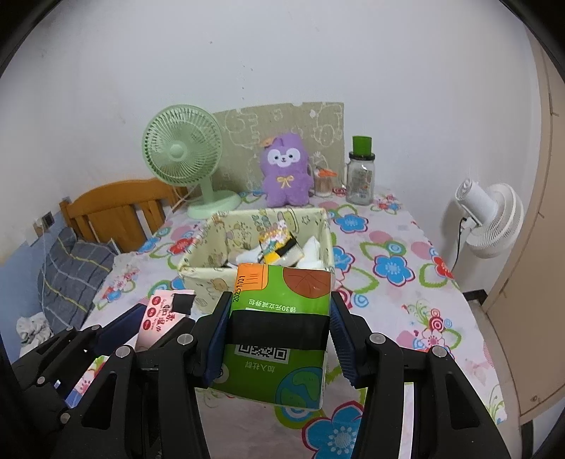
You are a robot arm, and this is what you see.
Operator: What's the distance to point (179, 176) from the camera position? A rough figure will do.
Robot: 0.49 m
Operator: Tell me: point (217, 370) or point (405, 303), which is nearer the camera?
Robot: point (217, 370)
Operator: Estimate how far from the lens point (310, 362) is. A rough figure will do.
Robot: 0.08 m
